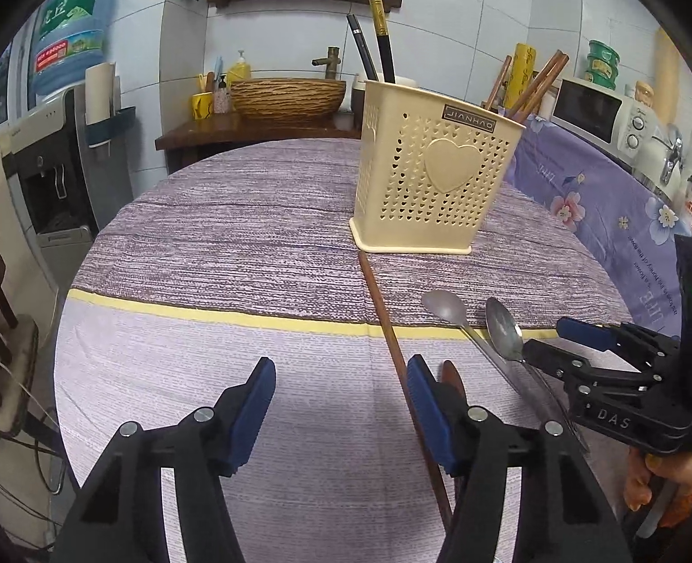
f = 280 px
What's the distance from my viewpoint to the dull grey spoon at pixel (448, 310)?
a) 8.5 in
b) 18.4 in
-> a
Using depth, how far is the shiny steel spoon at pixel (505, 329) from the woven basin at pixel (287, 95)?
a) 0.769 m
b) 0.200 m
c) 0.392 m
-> a
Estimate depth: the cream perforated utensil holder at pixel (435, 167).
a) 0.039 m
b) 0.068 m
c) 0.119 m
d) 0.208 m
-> d
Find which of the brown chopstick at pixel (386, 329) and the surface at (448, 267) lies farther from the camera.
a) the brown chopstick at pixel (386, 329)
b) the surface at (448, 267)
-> b
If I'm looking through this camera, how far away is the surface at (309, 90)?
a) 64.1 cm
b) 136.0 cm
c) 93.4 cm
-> a
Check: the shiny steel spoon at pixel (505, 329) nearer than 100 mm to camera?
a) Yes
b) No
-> b
